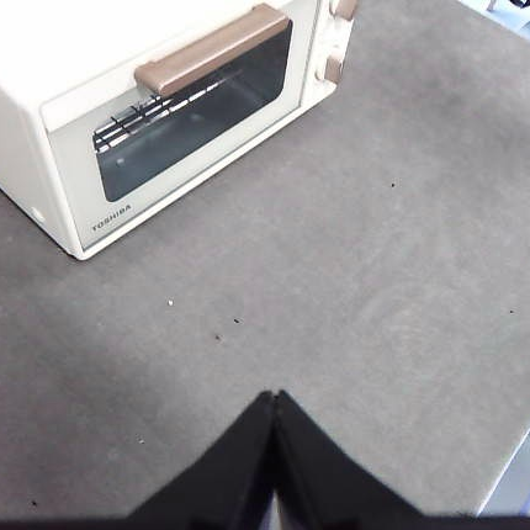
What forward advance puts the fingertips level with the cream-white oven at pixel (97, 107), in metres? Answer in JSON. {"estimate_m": 0.304}
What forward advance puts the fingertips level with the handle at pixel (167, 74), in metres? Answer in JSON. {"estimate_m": 0.317}
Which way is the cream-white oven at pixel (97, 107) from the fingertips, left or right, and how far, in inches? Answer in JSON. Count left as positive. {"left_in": 4.8}
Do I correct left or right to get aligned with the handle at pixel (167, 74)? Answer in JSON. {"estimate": "left"}
